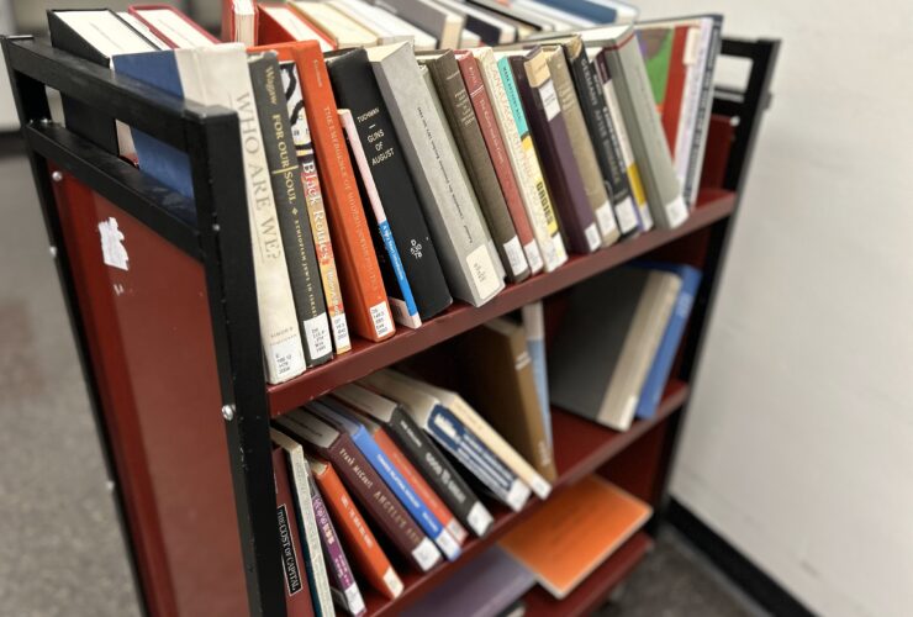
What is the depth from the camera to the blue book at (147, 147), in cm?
58.1
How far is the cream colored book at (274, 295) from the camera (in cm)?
56.2
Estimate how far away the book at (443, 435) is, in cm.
86.5
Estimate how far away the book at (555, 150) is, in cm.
81.7
